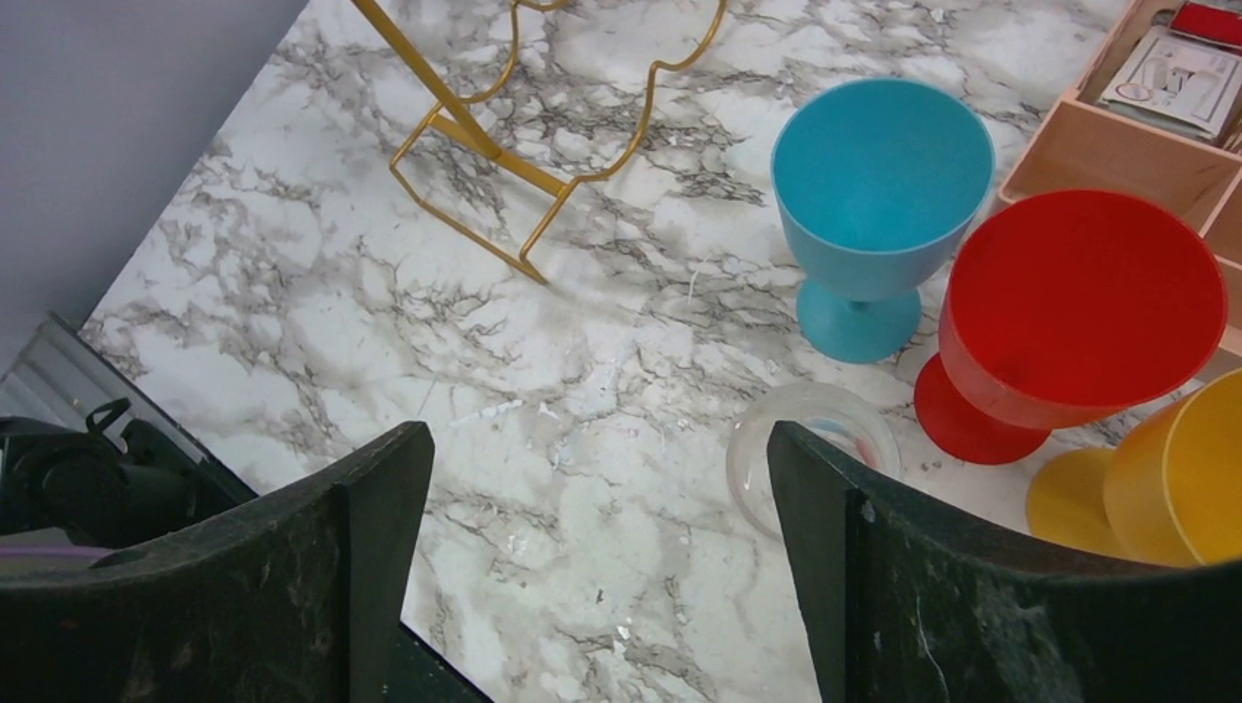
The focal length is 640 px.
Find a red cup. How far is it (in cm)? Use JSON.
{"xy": [1084, 299], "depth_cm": 25.7}
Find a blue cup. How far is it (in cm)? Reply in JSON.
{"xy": [882, 154], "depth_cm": 29.4}
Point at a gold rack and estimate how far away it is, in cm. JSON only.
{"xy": [467, 131], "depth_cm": 43.9}
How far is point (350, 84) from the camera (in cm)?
60.6
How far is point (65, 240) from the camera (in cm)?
61.9
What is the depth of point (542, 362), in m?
0.462
